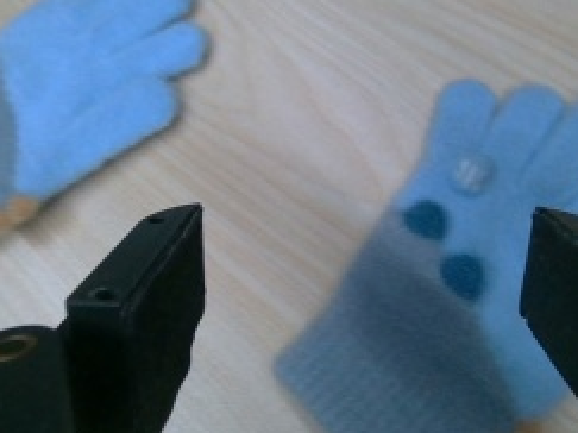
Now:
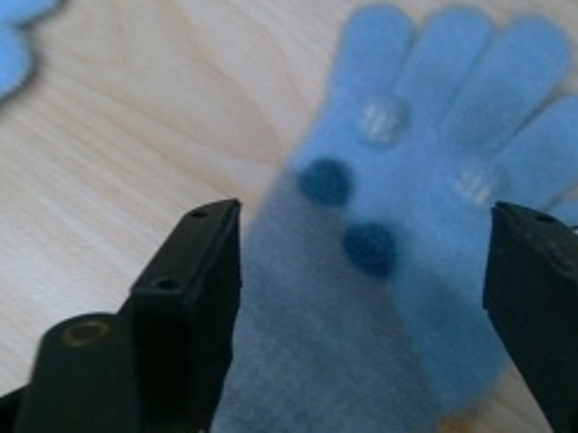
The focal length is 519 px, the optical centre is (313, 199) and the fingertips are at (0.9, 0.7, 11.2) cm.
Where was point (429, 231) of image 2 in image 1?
[510, 266]
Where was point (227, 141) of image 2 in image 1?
[336, 182]
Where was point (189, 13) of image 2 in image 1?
[308, 76]
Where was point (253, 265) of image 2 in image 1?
[361, 284]
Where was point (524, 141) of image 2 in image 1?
out of view
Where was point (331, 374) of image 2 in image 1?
[427, 380]
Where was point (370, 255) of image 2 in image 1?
[463, 282]
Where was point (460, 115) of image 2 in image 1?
[537, 172]
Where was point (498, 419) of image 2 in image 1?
[564, 431]
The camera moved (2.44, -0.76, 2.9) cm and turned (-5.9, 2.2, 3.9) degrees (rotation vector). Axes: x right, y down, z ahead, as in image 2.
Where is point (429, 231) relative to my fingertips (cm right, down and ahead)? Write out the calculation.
In image 1: (510, 266)
Lens distortion: small
With the camera's turn undone = (510, 266) rotated by (5.9, -2.2, -3.9) degrees = (489, 199)
Shift in x = 489 - 429 = 60 px
Pixels from centre = 489 - 313 = 176 px
Depth = (focal length * move right - pixels from centre * move ahead) / shift = (519 * 2.44 - 176 * 2.9) / 60 = (1266.36 - 510.4) / 60 = 755.96 / 60 = 12.6 cm
Right of the camera = (x - centre x) * depth / focal length = (429 - 313) * 12.6 / 519 = 2.8 cm
Down from the camera = (y - centre y) * depth / focal length = (231 - 199) * 12.6 / 519 = 0.8 cm
Offset = (right, down, depth) - fingertips = (2.8, 0.8, 12.6) - (0.9, 0.7, 11.2) = (1.9, 0.1, 1.4) cm
Would closing now pinch that exact spot? maybe
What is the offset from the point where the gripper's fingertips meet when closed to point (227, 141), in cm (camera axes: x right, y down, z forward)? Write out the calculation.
In image 1: (336, 182)
Lens distortion: small
With the camera's turn undone = (336, 182) rotated by (5.9, -2.2, -3.9) degrees = (313, 127)
Shift in x = 313 - 227 = 86 px
Pixels from centre = 313 - 313 = 0 px
Depth = (focal length * move right - pixels from centre * move ahead) / shift = (519 * 2.44 - 0 * 2.9) / 86 = (1266.36 - 0) / 86 = 1266.36 / 86 = 14.7 cm
Right of the camera = (x - centre x) * depth / focal length = (227 - 313) * 14.7 / 519 = -2.4 cm
Down from the camera = (y - centre y) * depth / focal length = (141 - 199) * 14.7 / 519 = -1.6 cm
Offset = (right, down, depth) - fingertips = (-2.4, -1.6, 14.7) - (0.9, 0.7, 11.2) = (-3.3, -2.3, 3.5) cm
Would closing now pinch that exact spot? no
